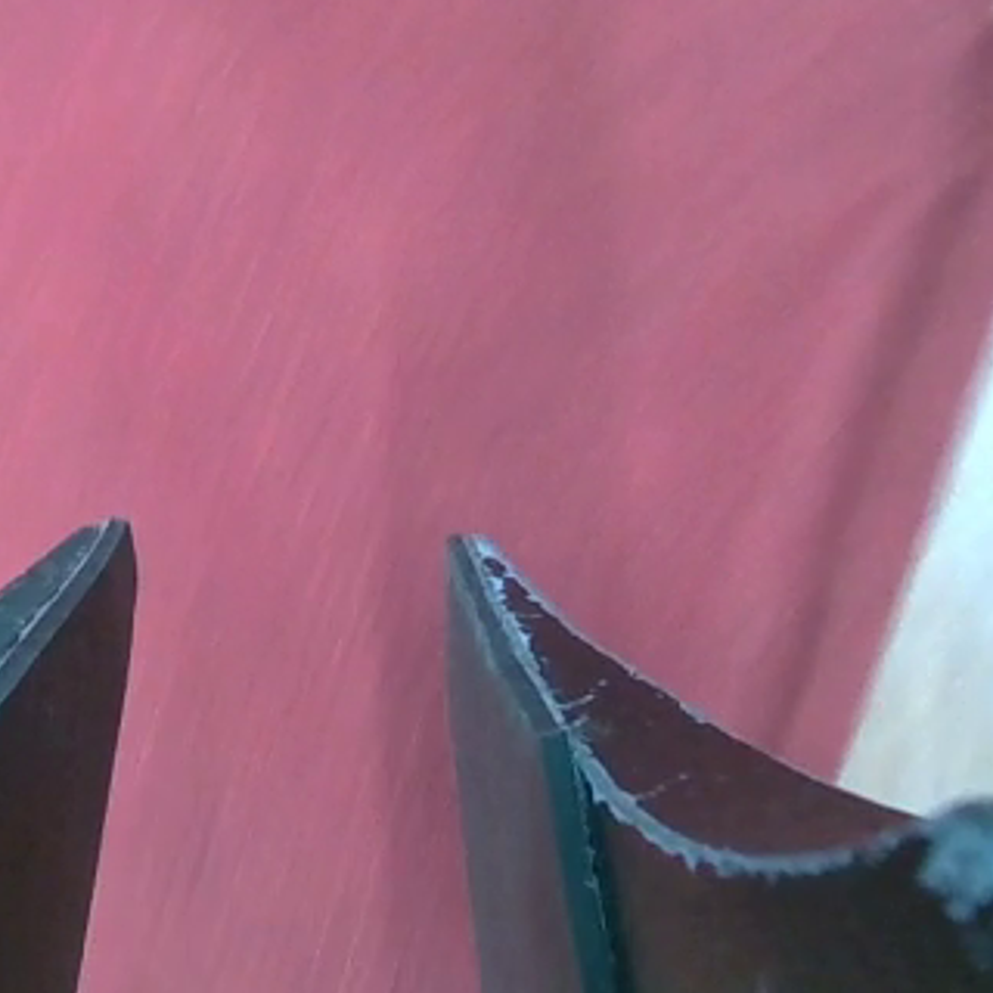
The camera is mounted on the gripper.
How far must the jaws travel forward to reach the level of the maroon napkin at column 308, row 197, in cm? 10.5 cm.
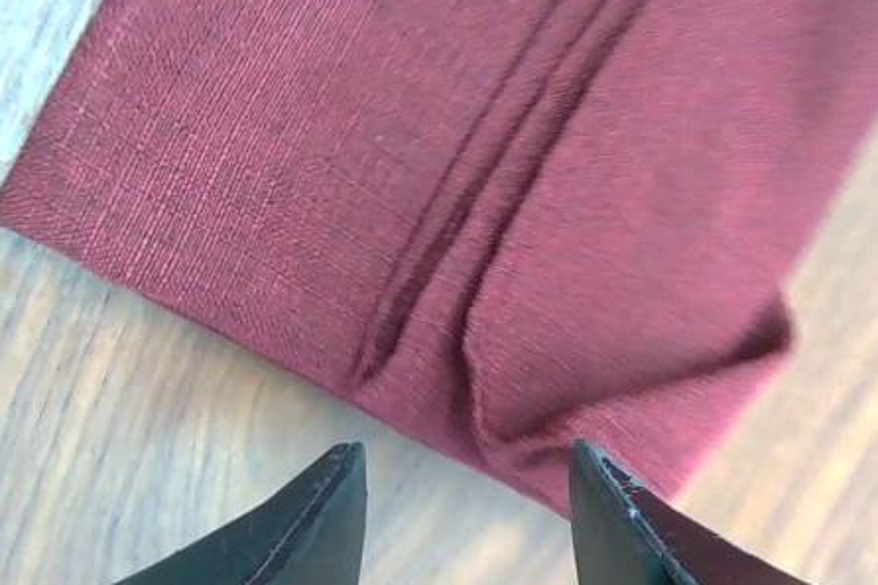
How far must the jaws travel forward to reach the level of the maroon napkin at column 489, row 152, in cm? 7.1 cm.
